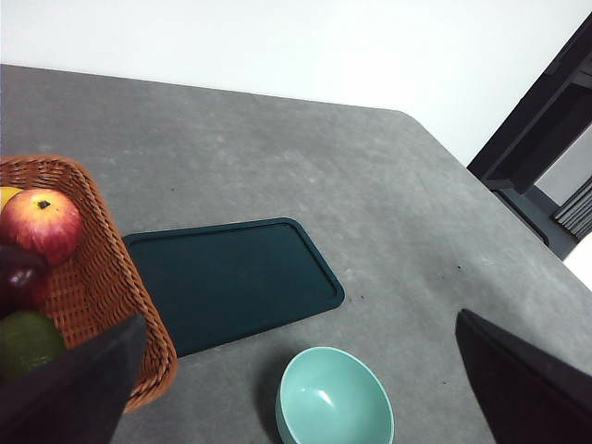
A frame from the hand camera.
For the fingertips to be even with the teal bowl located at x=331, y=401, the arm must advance 25.1 cm.
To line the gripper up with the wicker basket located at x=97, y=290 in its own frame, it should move 20.2 cm left and 13.6 cm down.
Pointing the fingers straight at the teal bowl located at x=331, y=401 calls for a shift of 3.0 cm right and 26.8 cm down.
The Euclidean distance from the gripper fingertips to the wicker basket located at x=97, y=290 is 35.4 cm.
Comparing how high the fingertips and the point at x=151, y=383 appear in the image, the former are higher.
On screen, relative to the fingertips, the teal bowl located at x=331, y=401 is lower.
